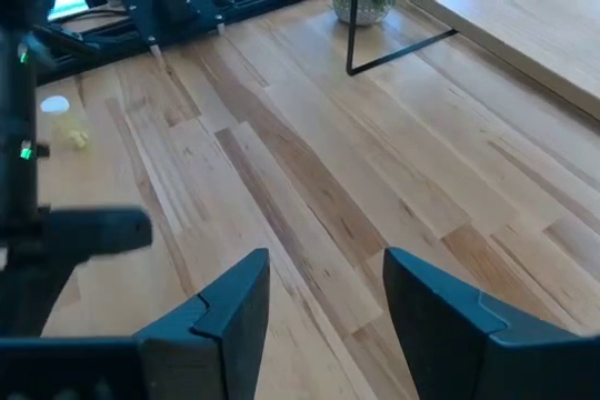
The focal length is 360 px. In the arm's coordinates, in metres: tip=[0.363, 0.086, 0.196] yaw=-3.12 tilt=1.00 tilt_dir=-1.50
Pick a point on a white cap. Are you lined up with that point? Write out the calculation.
White cap: pixel (55, 106)
Where the gripper would land if lowered straight down: (333, 384)
Offset right in the image ≈ -0.283 m
Offset up in the image ≈ 0.259 m
Image right, in the arm's axes = (cos(yaw), sin(yaw)) = (cos(-3.12), sin(-3.12)) = (-1.000, -0.022)
Image up, in the arm's axes = (-sin(yaw), cos(yaw)) = (0.022, -1.000)
Move = offset right · image right + offset up · image up = -0.283 · (-1.000, -0.022) + 0.259 · (0.022, -1.000) = (0.289, -0.253) m
New position = tip + move = (0.363, 0.086) + (0.289, -0.253) = (0.652, -0.167) m
Length of the move = √(0.289² + (-0.253)²) = 0.384 m
Lined up (within 0.02 m)? 0.384 ≥ 0.02, so no
